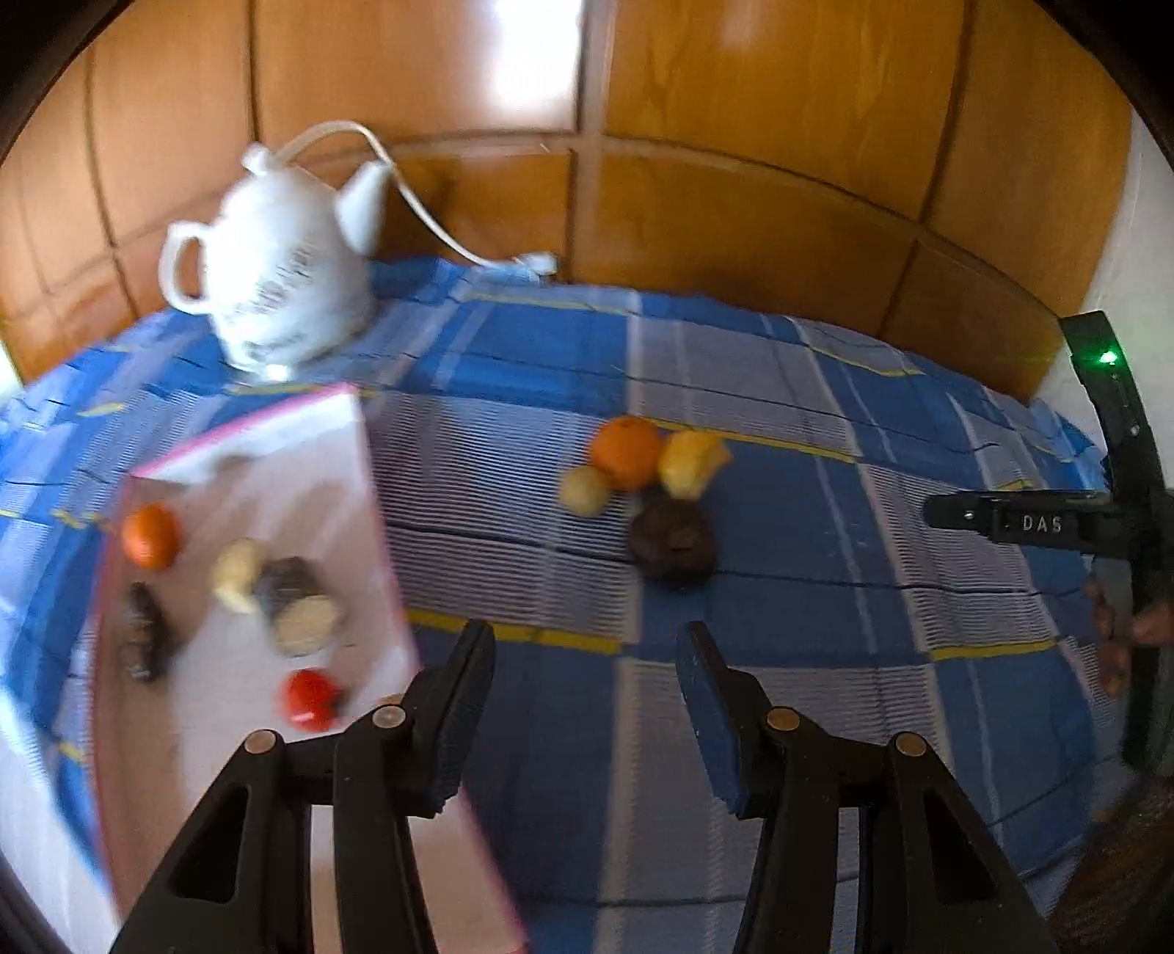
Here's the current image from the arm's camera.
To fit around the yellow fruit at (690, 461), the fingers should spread 0.030 metres.
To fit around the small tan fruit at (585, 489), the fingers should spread 0.026 metres.
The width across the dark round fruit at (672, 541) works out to 0.044 metres.
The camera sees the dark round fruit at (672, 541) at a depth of 0.202 metres.
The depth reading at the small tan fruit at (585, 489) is 0.221 metres.
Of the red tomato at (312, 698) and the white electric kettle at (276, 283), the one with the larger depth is the white electric kettle.
